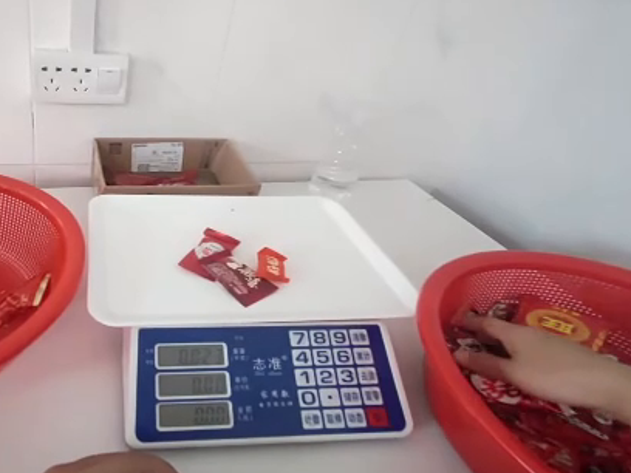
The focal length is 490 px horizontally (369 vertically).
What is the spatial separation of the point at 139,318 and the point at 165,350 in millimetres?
46

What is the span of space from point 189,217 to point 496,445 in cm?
32.8

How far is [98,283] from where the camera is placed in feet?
1.36

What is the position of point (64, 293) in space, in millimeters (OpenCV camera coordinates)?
(-197, 66, 375)

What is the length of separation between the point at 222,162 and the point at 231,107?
11.2 centimetres

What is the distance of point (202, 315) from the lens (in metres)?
0.42

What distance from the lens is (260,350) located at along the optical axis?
17.85 inches

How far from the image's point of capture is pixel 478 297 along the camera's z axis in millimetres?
595

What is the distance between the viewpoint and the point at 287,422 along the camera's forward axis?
45.0 cm

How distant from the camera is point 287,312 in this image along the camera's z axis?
459 mm

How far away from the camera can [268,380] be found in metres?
0.45

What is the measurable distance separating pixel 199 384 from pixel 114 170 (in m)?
0.41

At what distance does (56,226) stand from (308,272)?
0.25 meters

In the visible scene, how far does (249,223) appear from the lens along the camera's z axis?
549mm

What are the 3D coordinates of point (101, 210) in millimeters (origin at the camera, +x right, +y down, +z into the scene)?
(-222, -29, 490)

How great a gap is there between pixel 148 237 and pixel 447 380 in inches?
11.01

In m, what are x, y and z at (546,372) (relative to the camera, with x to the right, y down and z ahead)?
(0.149, 0.118, 0.446)

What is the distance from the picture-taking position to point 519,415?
528mm
